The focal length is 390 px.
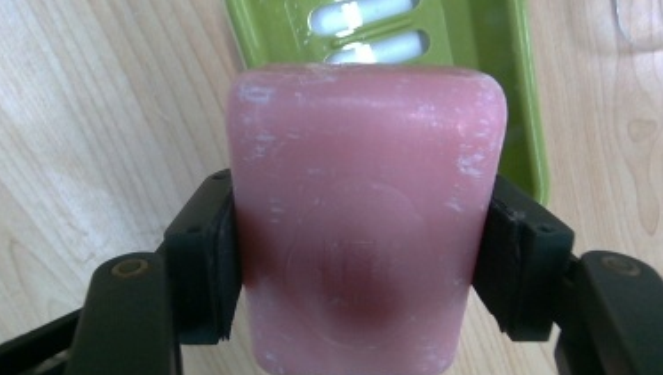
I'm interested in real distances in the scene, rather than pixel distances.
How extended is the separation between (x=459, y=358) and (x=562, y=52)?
0.15 meters

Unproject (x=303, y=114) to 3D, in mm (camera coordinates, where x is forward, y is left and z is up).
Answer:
(65, 5, 12)

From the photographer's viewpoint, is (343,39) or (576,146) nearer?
(343,39)

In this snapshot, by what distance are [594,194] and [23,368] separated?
217 millimetres

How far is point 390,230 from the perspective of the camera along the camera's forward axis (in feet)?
0.24

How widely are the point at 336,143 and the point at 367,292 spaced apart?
0.03 metres

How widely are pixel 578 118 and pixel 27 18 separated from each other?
229mm

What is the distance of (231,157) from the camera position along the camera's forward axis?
0.234 feet

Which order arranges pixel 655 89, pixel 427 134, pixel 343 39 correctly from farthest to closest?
pixel 655 89
pixel 343 39
pixel 427 134

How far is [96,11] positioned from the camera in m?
0.14

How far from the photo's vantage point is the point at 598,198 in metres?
0.19

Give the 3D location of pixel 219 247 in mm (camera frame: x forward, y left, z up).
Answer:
(70, 20, -11)

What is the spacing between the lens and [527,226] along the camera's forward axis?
2.76 inches

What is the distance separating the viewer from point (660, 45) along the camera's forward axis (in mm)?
170

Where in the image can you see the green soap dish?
[486, 66]

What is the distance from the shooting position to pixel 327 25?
0.14m

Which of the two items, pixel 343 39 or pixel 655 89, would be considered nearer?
pixel 343 39

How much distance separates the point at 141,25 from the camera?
14.4 cm
